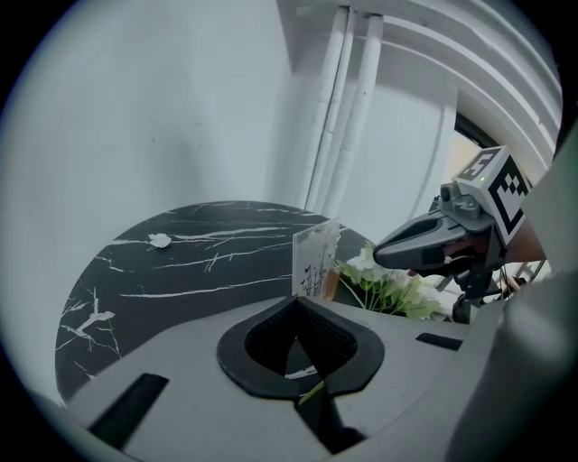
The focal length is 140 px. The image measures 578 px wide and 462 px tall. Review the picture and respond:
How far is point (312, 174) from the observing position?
686 millimetres

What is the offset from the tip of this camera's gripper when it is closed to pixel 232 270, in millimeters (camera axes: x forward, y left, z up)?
(125, 115, -19)

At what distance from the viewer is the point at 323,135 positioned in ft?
1.907

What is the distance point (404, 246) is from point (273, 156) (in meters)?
0.903

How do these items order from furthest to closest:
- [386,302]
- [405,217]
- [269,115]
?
[405,217]
[269,115]
[386,302]

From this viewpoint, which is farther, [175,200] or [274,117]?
[274,117]

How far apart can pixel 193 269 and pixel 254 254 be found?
0.404ft

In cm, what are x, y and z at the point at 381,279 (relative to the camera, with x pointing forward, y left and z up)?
(21.8, -16.8, -9.0)

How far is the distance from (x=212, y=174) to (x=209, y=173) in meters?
0.015

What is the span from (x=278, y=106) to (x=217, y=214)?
774mm

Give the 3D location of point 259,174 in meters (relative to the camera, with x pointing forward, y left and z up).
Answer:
(0.776, 0.186, 0.341)

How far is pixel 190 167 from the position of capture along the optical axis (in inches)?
15.07

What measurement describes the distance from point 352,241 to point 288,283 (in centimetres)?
28.1

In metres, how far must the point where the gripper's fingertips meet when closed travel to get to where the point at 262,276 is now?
0.143

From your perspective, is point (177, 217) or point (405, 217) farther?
point (405, 217)

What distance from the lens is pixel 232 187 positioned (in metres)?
0.612

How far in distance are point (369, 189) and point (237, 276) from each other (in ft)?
2.921

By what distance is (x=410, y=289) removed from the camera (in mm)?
185

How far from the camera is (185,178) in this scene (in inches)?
15.08

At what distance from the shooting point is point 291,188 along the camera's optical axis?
837 mm

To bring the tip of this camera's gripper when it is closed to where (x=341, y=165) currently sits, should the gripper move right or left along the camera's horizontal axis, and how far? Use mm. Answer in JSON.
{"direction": "right", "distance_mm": 242}

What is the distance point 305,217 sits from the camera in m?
0.503

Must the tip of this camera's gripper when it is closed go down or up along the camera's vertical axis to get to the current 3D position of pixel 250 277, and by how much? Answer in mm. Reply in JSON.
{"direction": "down", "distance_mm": 29}

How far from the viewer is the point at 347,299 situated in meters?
0.221

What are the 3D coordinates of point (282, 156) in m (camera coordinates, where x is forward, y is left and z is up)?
(0.820, 0.055, 0.485)

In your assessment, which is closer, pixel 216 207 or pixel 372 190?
pixel 216 207

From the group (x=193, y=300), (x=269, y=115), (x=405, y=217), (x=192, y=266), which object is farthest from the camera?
(x=405, y=217)
